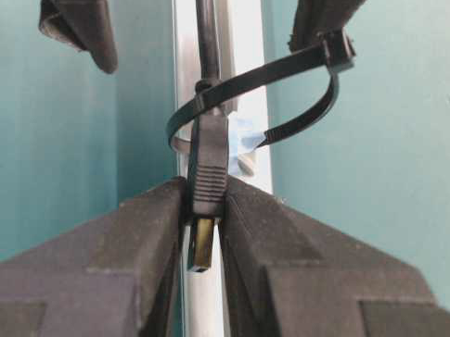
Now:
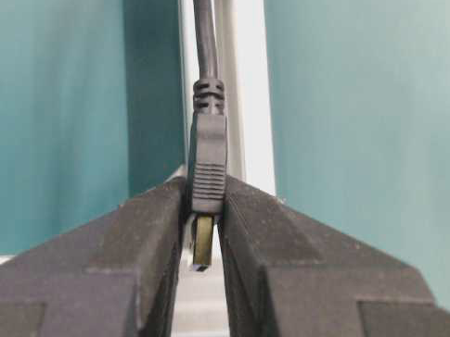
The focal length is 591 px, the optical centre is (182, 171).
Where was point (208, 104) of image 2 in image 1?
moved
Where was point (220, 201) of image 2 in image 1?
moved
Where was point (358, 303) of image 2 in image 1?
on the gripper
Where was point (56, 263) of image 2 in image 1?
on the gripper
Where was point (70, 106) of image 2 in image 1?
out of view
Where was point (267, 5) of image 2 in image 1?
hidden
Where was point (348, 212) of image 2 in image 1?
out of view
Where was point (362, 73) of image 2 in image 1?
hidden
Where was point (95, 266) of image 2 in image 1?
on the gripper
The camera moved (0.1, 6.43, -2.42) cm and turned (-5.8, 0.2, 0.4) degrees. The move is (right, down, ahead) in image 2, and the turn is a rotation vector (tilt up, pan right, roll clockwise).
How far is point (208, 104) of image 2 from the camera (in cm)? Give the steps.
Same point in image 1: it moved, so can't triangulate
Depth ≈ 15.4 cm
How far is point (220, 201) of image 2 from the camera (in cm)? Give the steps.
Same point in image 1: it moved, so can't triangulate
Depth ≈ 13.7 cm
